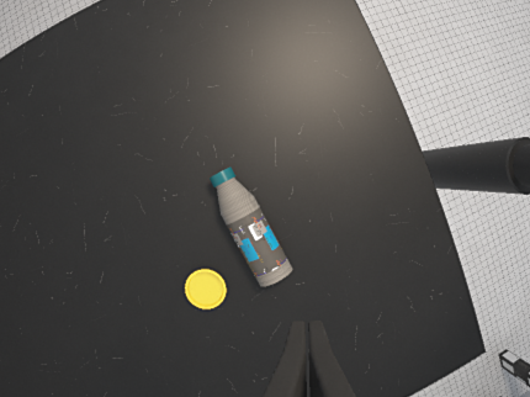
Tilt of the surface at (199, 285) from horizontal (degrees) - 0°
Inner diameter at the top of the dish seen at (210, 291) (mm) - 48 mm
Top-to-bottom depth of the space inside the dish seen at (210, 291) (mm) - 7 mm
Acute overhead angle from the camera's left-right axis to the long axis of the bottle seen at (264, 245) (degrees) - 62°
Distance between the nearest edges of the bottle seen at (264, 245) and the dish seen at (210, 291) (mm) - 42 mm
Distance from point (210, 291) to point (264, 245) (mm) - 107 mm
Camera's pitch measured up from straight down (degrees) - 4°
